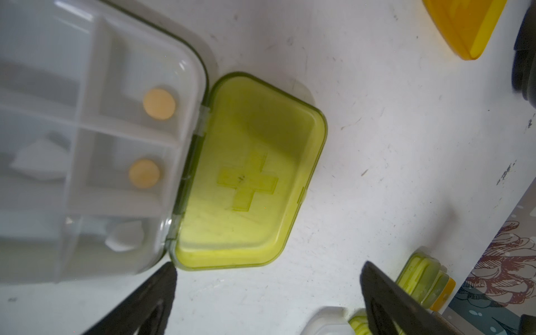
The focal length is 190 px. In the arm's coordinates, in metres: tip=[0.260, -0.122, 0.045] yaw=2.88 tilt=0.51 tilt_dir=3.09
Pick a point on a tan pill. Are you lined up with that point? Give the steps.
Tan pill: at (159, 101)
Going straight down, the gripper lands at: (242, 230)
Offset right in the image ≈ -0.034 m
Offset up in the image ≈ 0.076 m
Image right, in the arm's axes = (cos(yaw), sin(yaw)) = (cos(2.88), sin(2.88)) = (-0.966, 0.259)
Image up, in the arm's axes = (-sin(yaw), cos(yaw)) = (-0.259, -0.966)
Move = offset right · image right + offset up · image up = -0.034 · (-0.966, 0.259) + 0.076 · (-0.259, -0.966) = (0.013, -0.082) m
Goal = tip + move = (0.260, -0.122) + (0.013, -0.082) = (0.273, -0.204) m
Length of the move = √(0.013² + (-0.082)²) = 0.083 m
Lined up (within 0.02 m)? 0.083 ≥ 0.02, so no
